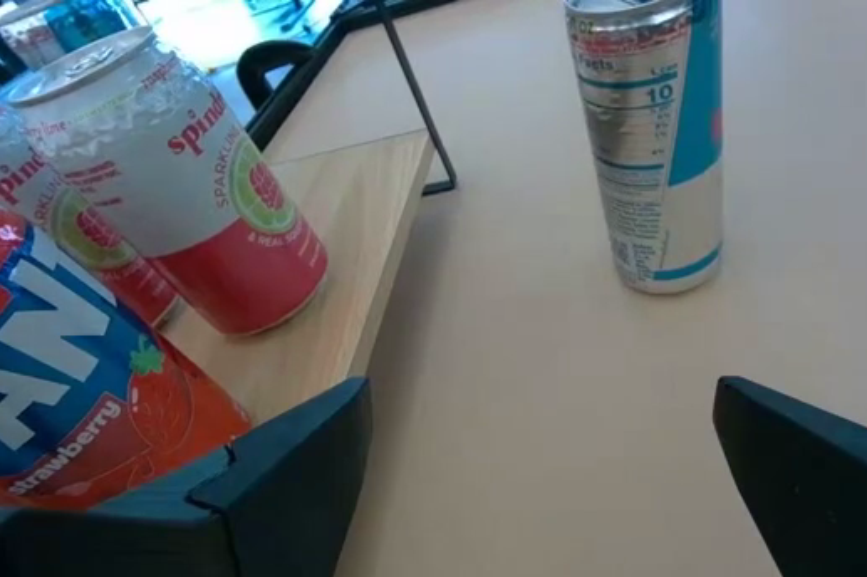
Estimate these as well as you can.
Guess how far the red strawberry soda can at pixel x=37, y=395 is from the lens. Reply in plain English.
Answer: It's roughly 14.0 cm from the lens.
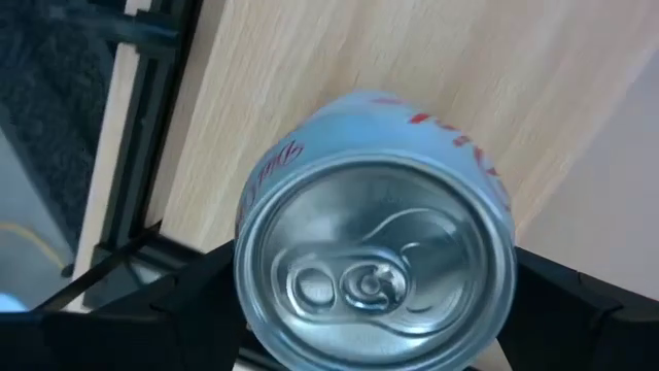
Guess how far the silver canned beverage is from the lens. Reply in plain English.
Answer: It's roughly 6.9 cm from the lens.
